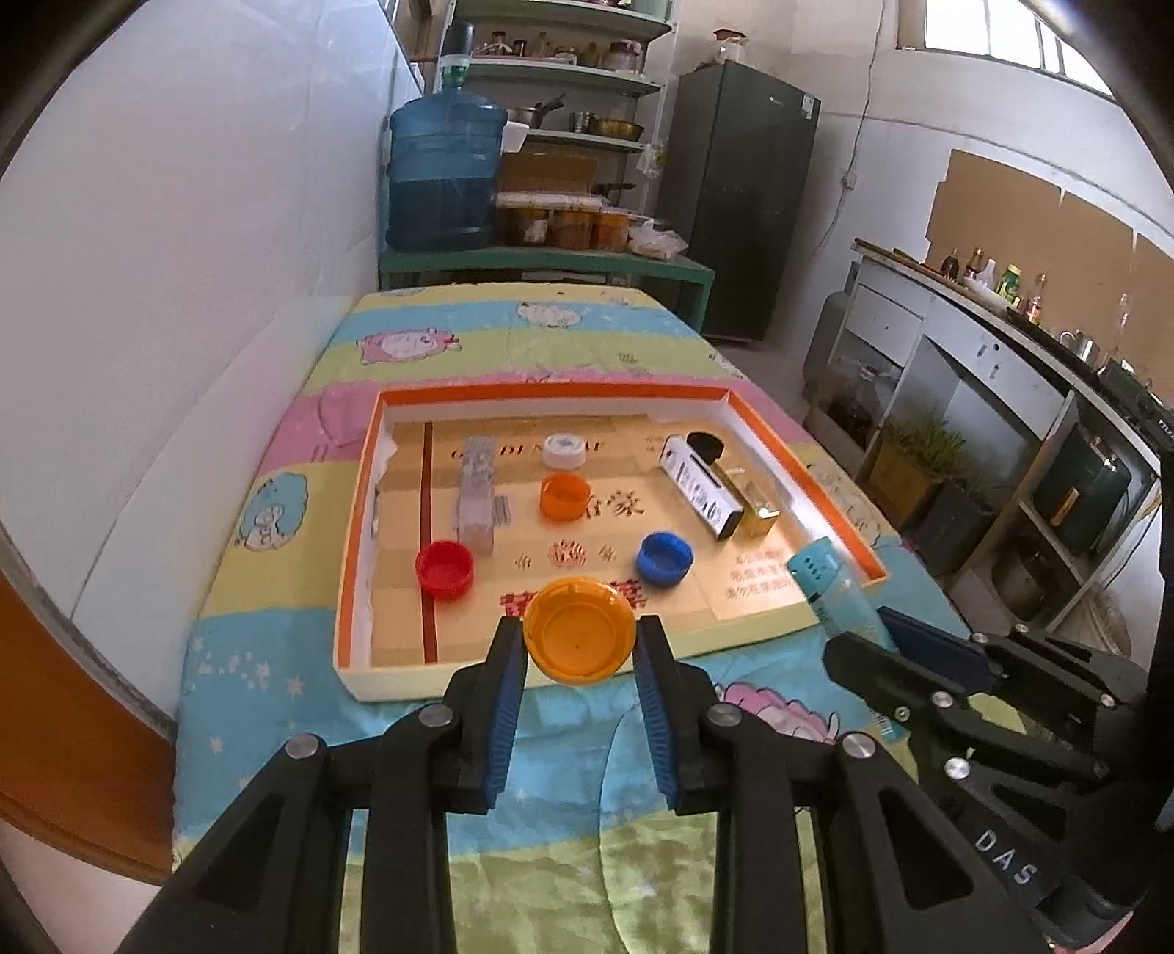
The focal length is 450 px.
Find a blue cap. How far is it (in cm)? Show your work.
Location: (665, 558)
Opposite edges: (638, 550), (689, 570)
Apparent size = sqrt((689 - 638)^2 + (570 - 550)^2) = 55 px
True size: about 3.1 cm
Depth = focal length * true size / apparent size = 450 * 3.1 / 55 = 25.4 cm
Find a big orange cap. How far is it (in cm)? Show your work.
Location: (580, 631)
Opposite edges: (580, 577), (580, 685)
Apparent size = 685 - 577 = 108 px
True size: about 3.0 cm
Depth = focal length * true size / apparent size = 450 * 3.0 / 108 = 12.5 cm
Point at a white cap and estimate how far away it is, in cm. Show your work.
Location: (563, 450)
Opposite edges: (541, 452), (586, 452)
Apparent size = 586 - 541 = 45 px
True size: about 3.1 cm
Depth = focal length * true size / apparent size = 450 * 3.1 / 45 = 31.0 cm
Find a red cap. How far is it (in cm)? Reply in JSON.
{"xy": [445, 569], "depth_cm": 23.0}
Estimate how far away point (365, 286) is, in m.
0.70
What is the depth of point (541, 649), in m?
0.12
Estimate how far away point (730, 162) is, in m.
1.47
